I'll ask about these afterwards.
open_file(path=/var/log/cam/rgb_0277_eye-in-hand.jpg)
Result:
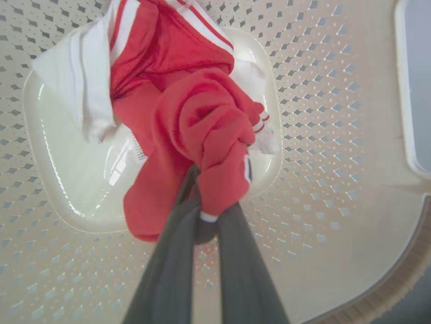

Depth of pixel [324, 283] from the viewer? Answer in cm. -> 14.6
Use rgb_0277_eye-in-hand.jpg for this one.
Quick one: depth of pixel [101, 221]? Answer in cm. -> 23.2
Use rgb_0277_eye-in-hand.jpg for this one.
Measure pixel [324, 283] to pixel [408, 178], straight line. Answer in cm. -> 8.5
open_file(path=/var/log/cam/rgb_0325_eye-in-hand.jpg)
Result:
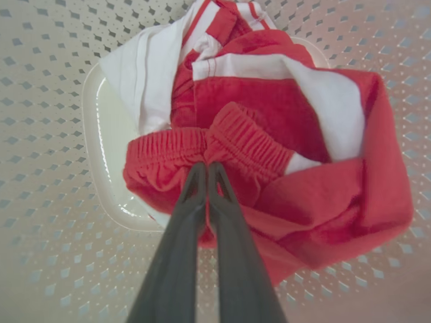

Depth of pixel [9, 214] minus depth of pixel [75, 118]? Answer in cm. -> -6.3
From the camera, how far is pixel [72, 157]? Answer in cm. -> 18.9
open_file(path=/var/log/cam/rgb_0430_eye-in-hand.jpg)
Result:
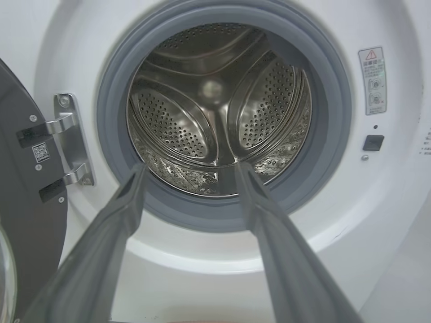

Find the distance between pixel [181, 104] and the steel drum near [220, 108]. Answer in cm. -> 11.8
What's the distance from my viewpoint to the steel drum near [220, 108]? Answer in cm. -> 67.0
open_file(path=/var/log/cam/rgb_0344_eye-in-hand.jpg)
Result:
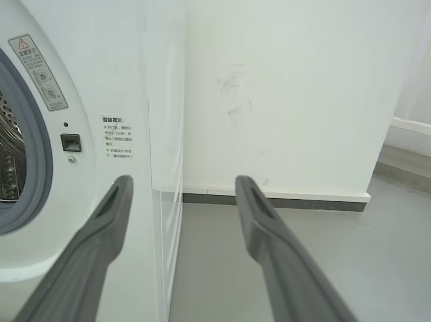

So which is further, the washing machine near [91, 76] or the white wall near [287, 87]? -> white wall
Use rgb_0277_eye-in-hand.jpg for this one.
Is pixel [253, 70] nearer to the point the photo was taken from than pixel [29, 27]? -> No
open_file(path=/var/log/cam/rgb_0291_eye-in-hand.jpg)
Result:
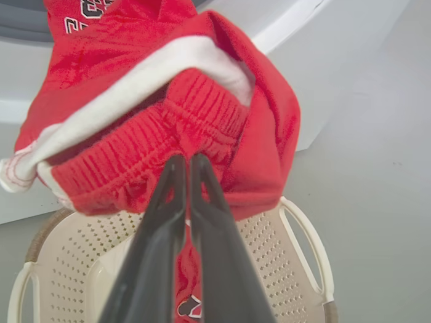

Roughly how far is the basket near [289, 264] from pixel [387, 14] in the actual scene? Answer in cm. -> 29.1
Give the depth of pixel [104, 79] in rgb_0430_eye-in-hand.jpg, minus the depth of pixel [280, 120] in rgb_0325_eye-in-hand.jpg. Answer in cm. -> 12.5
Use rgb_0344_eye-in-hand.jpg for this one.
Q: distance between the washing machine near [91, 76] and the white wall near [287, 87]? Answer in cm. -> 72.6
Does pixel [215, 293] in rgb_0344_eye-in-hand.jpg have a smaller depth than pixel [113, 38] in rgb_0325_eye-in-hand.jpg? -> No
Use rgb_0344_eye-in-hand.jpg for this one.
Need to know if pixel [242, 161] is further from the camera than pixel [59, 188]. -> Yes
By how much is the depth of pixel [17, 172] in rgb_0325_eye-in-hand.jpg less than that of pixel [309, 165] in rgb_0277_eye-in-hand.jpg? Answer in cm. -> 8.0
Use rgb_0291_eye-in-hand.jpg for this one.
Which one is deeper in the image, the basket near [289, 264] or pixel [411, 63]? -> pixel [411, 63]
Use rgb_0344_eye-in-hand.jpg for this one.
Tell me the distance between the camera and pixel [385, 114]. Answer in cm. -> 90.6
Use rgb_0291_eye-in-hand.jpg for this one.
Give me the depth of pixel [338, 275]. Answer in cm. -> 47.3
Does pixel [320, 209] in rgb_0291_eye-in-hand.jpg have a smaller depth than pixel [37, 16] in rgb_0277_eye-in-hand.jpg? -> No
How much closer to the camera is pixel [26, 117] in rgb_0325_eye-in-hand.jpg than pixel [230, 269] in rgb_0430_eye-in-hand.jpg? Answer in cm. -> 26.3
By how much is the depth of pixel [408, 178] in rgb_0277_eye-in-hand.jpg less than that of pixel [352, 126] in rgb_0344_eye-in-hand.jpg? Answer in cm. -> 78.4
